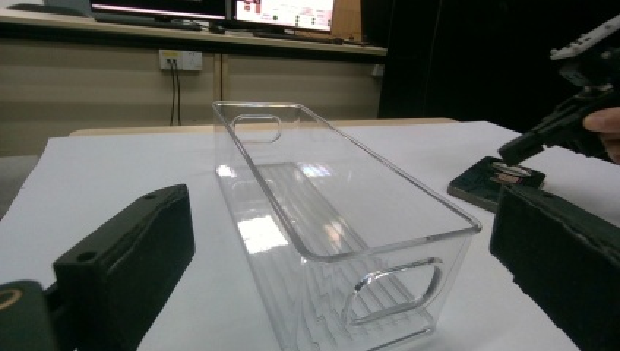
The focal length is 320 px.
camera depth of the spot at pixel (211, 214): 11 inches.
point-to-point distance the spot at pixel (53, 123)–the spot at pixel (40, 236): 51 inches.
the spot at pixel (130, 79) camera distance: 51 inches.
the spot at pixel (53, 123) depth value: 48 inches.
